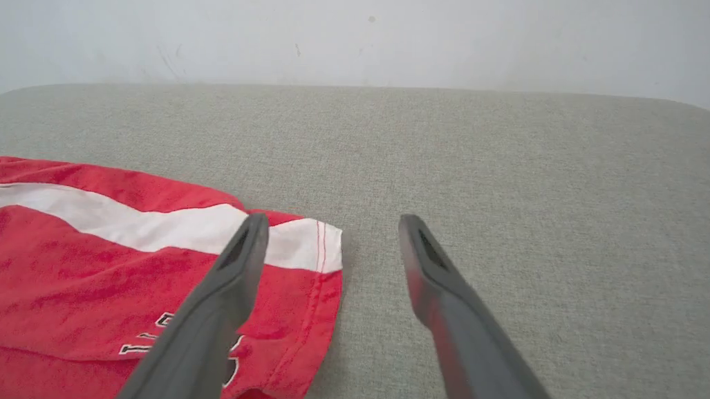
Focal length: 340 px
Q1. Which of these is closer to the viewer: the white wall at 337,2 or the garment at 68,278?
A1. The closer one is the garment.

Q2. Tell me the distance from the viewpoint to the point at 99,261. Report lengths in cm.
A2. Roughly 21.1 cm from the viewpoint.

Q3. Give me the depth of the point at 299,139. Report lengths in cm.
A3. About 33.1 cm from the camera.

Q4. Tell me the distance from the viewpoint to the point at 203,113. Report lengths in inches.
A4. It's 15.1 in away.

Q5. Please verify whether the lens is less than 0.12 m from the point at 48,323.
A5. nope

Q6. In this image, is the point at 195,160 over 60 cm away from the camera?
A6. nope

